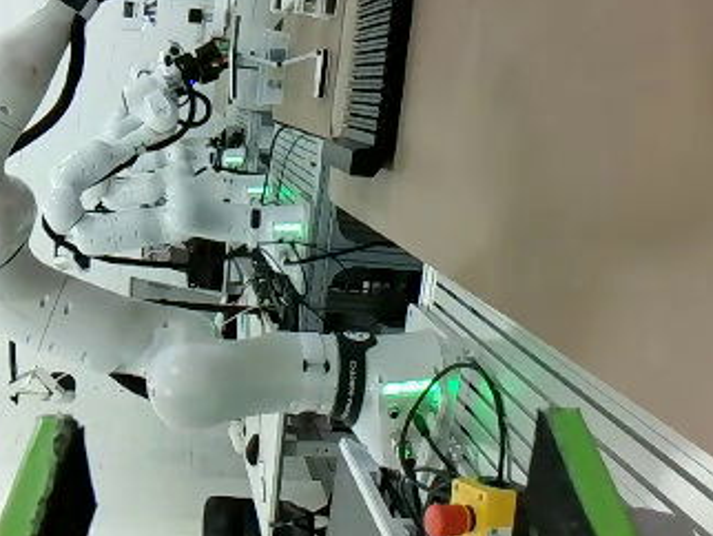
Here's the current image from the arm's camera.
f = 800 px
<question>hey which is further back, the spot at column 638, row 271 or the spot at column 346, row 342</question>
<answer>The spot at column 346, row 342 is deeper.</answer>
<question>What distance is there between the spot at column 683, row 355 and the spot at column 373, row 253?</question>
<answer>Looks like 182.2 cm.</answer>
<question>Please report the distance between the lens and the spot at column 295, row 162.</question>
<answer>It's roughly 259.8 cm from the lens.</answer>
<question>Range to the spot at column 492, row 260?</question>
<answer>The camera is 61.7 cm from the spot at column 492, row 260.</answer>
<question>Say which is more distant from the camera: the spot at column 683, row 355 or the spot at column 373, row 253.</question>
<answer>The spot at column 373, row 253 is deeper.</answer>
